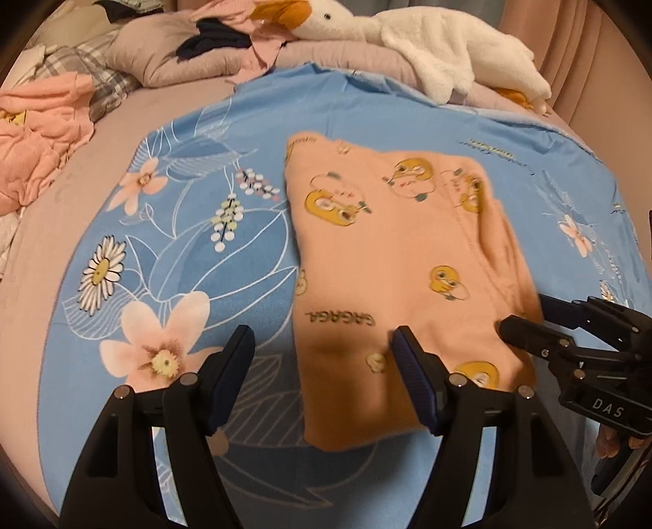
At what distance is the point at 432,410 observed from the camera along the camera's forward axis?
2.52 inches

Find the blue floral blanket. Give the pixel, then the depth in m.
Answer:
(183,252), 0.164 m

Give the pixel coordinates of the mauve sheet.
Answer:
[33,252]

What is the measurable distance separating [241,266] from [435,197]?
156mm

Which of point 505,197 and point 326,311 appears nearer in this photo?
point 326,311

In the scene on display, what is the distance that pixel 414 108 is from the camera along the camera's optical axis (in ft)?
1.113

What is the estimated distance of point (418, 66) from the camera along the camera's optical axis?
342mm

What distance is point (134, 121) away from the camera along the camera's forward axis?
11.59 inches

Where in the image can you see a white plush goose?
[408, 41]

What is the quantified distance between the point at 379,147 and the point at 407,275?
0.610ft

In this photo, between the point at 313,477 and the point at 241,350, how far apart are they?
80 millimetres

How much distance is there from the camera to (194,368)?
0.122m

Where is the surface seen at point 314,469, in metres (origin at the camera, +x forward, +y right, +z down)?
(0.098, -0.006, 0.105)

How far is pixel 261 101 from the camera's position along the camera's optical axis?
11.04 inches

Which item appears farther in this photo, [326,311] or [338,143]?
[338,143]

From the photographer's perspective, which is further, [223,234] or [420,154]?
[420,154]

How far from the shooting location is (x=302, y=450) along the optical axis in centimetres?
10.4

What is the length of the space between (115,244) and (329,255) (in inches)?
7.41

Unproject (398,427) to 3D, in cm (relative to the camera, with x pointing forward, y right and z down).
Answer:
(9.8, 3.5, 7.7)

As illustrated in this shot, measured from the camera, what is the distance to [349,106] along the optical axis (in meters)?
0.309
